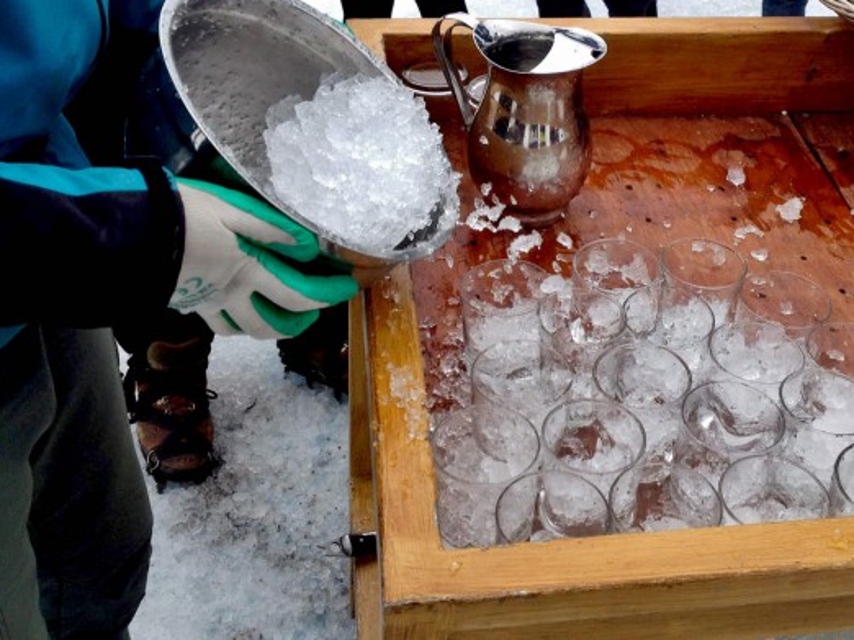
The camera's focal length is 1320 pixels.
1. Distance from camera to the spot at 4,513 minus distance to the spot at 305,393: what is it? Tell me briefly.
Estimated -711 mm.
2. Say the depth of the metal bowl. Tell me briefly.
Around 1136 mm.
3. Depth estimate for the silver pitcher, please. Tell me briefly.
Maybe 1216 mm.
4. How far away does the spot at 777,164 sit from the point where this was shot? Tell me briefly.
1403 mm from the camera.
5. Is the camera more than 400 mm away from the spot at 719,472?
Yes
